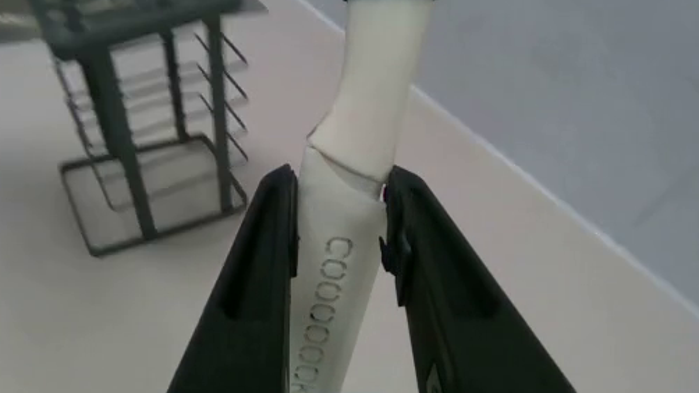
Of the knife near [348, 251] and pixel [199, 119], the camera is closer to the knife near [348, 251].
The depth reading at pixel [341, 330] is 131mm.
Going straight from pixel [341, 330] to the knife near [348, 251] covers 29mm.
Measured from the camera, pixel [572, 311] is 472mm away.
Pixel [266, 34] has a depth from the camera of 720mm.
